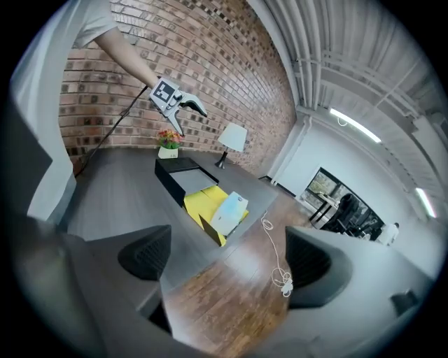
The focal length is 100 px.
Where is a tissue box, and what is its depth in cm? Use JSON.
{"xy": [229, 208], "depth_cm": 33.3}
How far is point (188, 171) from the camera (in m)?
0.49
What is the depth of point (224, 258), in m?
0.92
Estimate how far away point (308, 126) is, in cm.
247.4
